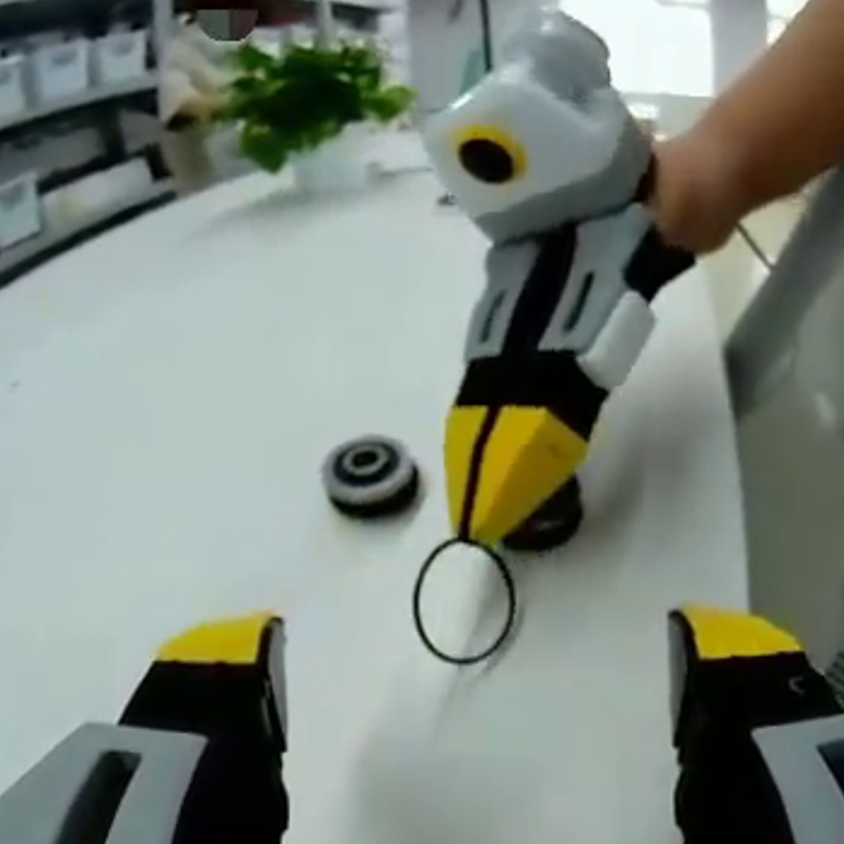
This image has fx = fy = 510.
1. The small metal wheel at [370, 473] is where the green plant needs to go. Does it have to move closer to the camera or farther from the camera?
closer
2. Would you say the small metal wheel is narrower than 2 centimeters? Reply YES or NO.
NO
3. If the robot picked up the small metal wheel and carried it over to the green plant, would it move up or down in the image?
up
